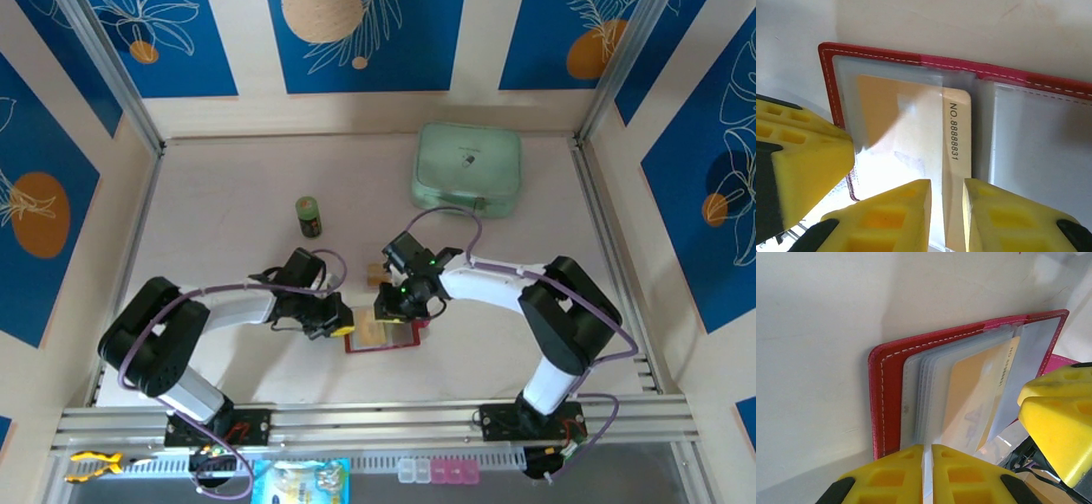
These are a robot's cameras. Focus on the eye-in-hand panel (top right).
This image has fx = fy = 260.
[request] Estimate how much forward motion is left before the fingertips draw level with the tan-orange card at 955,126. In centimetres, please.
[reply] Approx. 1.1cm
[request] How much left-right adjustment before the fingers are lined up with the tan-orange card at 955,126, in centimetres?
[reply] Right by 0.3cm
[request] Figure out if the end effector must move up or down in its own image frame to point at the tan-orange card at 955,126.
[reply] Up
